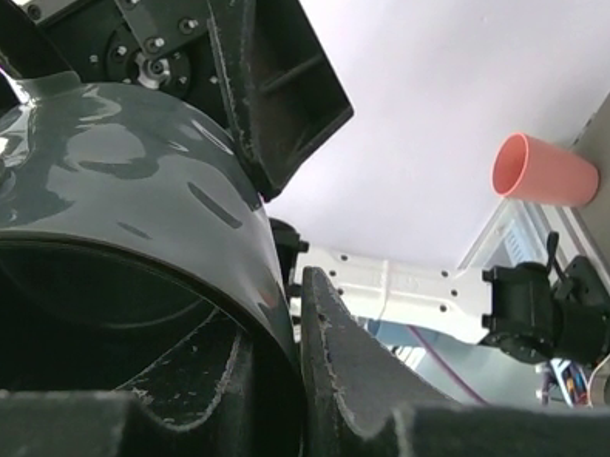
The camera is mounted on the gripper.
What's the actual width across the pink cup?
approx. 6.7 centimeters

Need the pink cup's length.
approx. 11.8 centimeters

